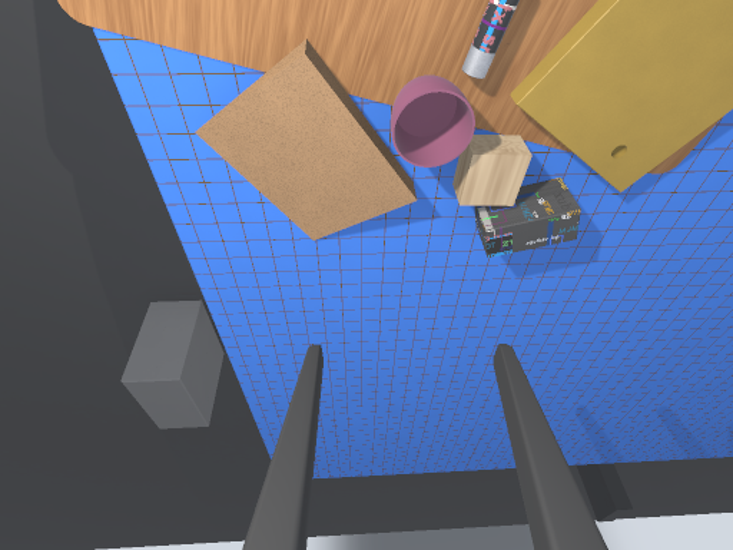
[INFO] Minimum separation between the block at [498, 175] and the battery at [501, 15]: 1.6in
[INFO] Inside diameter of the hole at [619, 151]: 0.4in
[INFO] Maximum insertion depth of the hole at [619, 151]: 0.2in
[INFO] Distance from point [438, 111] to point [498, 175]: 2.3in
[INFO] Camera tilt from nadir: 47°
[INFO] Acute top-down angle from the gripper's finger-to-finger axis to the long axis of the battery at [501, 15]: 74°
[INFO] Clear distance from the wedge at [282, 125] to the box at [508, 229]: 2.0in
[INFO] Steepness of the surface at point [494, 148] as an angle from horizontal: 88°
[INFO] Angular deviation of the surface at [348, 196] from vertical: 77°
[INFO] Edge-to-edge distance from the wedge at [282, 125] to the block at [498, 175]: 1.2in
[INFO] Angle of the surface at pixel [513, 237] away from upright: 90°
